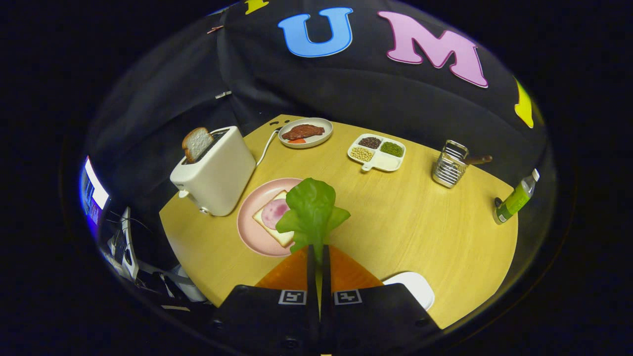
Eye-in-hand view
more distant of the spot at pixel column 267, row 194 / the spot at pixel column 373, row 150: the spot at pixel column 373, row 150
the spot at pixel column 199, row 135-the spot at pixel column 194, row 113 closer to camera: the spot at pixel column 199, row 135
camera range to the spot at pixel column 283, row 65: 50.2 cm
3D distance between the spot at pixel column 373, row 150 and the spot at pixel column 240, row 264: 47.7 cm
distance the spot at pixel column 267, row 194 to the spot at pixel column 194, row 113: 78.3 cm
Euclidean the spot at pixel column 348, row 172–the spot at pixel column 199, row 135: 40.5 cm
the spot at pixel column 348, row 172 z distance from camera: 41.9 cm
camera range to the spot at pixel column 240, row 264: 27.3 cm
